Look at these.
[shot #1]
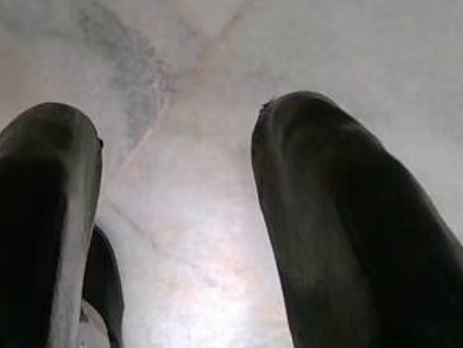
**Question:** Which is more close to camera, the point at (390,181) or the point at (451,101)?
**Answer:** the point at (390,181)

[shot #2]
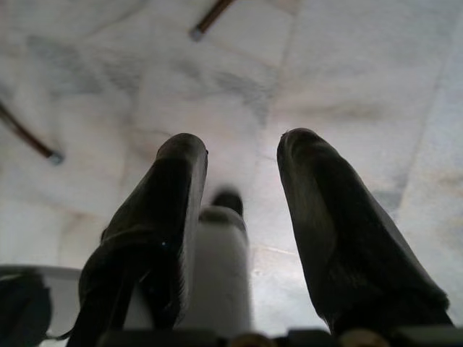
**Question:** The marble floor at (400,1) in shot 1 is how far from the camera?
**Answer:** 0.662 m

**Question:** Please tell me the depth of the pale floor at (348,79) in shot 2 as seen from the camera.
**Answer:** 0.613 m

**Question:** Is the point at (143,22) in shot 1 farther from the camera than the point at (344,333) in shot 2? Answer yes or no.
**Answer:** yes

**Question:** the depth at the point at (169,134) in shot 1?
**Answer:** 0.625 m

